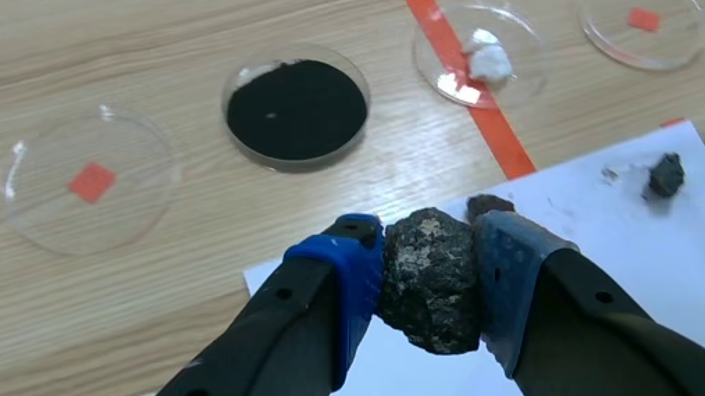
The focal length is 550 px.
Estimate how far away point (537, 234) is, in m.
0.121
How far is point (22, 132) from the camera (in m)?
0.303
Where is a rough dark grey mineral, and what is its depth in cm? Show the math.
Location: (430, 302)
Edges: (428, 209), (428, 350)
Size in the image = 350 - 209 = 141 px
Actual size ~ 3.6 cm
Distance = focal length * actual size / size in the image = 550 * 3.6 / 141 = 14.0 cm
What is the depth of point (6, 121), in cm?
30.5
